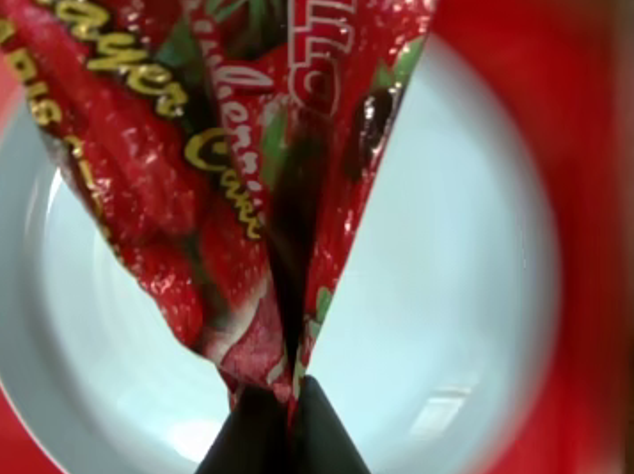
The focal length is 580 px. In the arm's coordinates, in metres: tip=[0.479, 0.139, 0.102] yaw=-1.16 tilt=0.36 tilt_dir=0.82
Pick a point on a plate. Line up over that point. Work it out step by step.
Plate: at (439, 331)
Where the gripper would land: (328, 265)
Offset right in the image ≈ 0.036 m
Offset up in the image ≈ -0.020 m
Image right, in the arm's axes = (cos(yaw), sin(yaw)) = (cos(-1.16), sin(-1.16)) = (0.399, -0.917)
Image up, in the arm's axes = (-sin(yaw), cos(yaw)) = (0.917, 0.399)
Move = offset right * image right + offset up * image up = 0.036 * (0.399, -0.917) + (-0.020) * (0.917, 0.399) = (-0.004, -0.041) m
New position = tip + move = (0.479, 0.139) + (-0.004, -0.041) = (0.475, 0.098) m
Distance to move = sqrt((-0.004)^2 + (-0.041)^2) = 0.041 m
Lined up already (within 0.02 m)? 0.041 >= 0.02, so no
